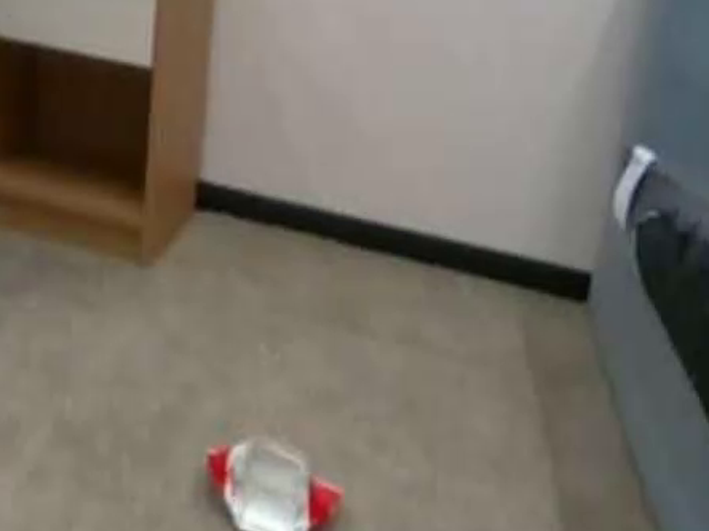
Operator: How far does the camera sit from the spot at (67, 423) in centimetres? Round it. Format: JSON
Robot: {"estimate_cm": 95}
Operator: The spot at (37, 219) from the spot at (230, 94), distance in centimetres? Round it. Format: JSON
Robot: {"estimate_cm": 46}
Operator: Which one is closer to the lens, the spot at (37, 219) or the spot at (454, 252), in this image? Format: JSON
Robot: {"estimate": "spot at (37, 219)"}
Operator: which is nearer, the spot at (230, 94) or the spot at (221, 338)
Format: JSON
Robot: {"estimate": "spot at (221, 338)"}
